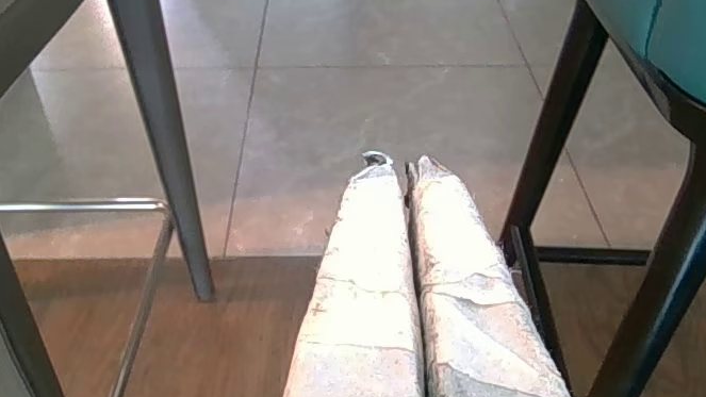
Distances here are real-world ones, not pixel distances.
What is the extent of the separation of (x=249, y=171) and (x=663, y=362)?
724mm

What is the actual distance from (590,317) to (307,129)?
631mm

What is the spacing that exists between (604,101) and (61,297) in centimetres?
107.4

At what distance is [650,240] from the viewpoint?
1096 millimetres

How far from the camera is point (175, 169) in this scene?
2.674 feet

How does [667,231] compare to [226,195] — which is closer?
[667,231]

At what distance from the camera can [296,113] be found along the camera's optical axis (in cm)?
136.9

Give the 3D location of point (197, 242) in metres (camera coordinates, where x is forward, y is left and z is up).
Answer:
(0.906, 0.205, -0.058)

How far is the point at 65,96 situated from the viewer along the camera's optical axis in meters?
1.401

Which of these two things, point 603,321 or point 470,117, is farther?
point 470,117

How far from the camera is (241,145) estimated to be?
1.286m

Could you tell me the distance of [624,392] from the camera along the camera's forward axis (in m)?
0.537

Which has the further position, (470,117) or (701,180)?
(470,117)

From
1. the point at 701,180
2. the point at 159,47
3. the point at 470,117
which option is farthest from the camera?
the point at 470,117

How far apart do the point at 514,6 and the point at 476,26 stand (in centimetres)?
15.1

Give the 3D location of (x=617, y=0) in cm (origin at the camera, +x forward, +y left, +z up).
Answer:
(44.4, -16.8, 12.6)

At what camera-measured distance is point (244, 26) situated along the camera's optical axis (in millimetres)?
1663

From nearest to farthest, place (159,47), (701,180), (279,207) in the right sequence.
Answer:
1. (701,180)
2. (159,47)
3. (279,207)

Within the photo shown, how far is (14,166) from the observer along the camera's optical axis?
1223 millimetres

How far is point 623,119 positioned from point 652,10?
1.017 meters

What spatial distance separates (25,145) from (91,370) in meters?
0.564

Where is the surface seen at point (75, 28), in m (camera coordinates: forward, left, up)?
(1.648, 0.666, 0.407)

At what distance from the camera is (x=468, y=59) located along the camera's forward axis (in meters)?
1.543
